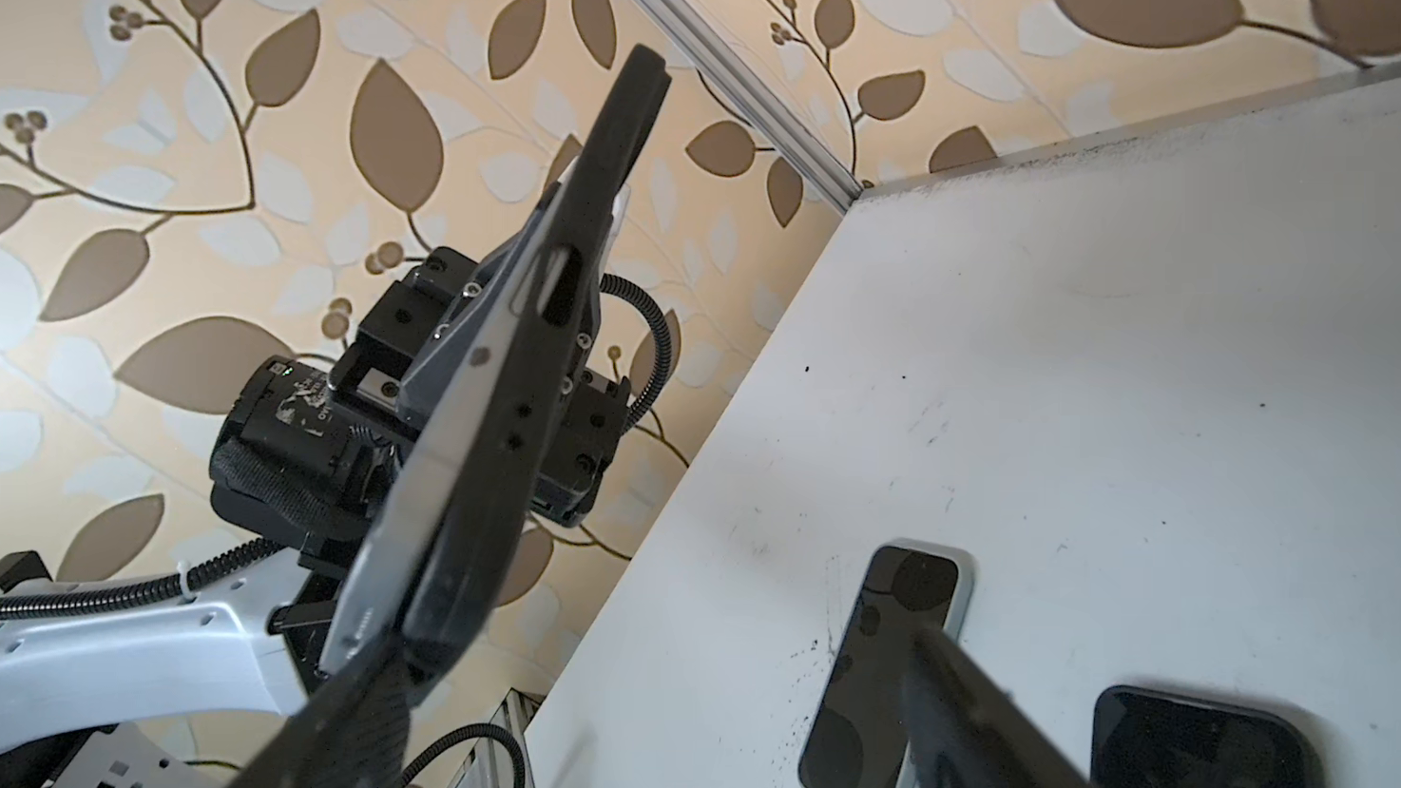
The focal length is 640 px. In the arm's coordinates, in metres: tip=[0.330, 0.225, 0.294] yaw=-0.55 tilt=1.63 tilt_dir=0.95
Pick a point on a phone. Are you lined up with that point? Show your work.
Phone: pixel (915, 584)
Going straight down, the gripper lands at: (650, 667)
Gap right in the image: about -0.046 m (as if seen from straight overhead; perspective puts the point's pixel right of the landing spot)
Gap up in the image: about 0.242 m
Image right, in the arm's axes = (cos(yaw), sin(yaw)) = (cos(-0.55), sin(-0.55)) = (0.853, -0.523)
Image up, in the arm's axes = (-sin(yaw), cos(yaw)) = (0.523, 0.853)
Move = gap right * image right + gap up * image up = -0.046 * (0.853, -0.523) + 0.242 * (0.523, 0.853) = (0.087, 0.230) m
New position = tip + move = (0.330, 0.225) + (0.087, 0.230) = (0.417, 0.455) m
Distance to move = sqrt(0.087^2 + 0.230^2) = 0.246 m
Lined up (within 0.02 m)? 0.246 >= 0.02, so no
